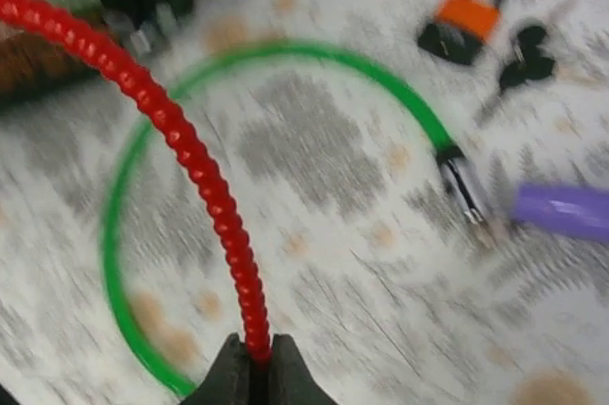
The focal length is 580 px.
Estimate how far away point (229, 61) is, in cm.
46.2
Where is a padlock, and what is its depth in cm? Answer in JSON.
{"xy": [455, 35], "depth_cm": 39.0}
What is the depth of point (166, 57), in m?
0.481
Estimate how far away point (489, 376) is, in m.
0.365
